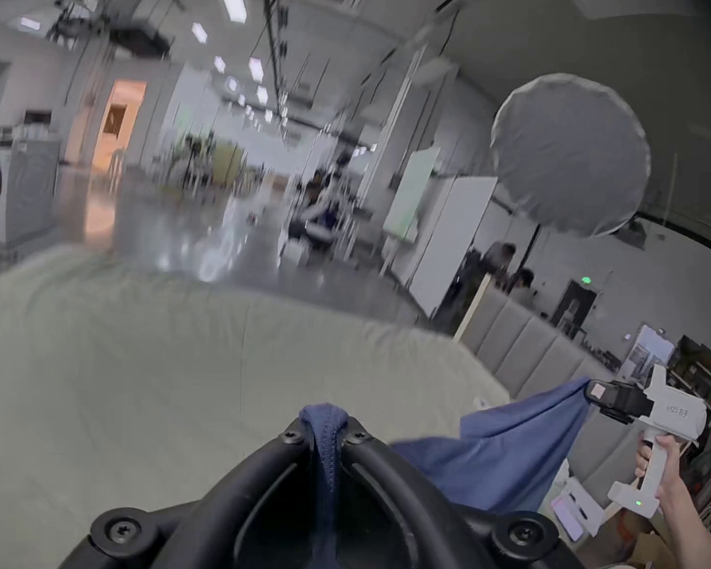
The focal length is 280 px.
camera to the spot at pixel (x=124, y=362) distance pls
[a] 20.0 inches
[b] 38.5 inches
a
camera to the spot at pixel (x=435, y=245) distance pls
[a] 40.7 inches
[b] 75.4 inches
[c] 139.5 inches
c
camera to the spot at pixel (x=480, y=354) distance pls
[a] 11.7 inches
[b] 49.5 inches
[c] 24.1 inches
b
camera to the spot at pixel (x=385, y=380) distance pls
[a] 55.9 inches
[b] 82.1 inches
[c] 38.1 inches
c
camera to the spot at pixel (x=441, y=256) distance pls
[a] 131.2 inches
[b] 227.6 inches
a
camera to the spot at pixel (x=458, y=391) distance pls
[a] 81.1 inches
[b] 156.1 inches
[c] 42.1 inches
c
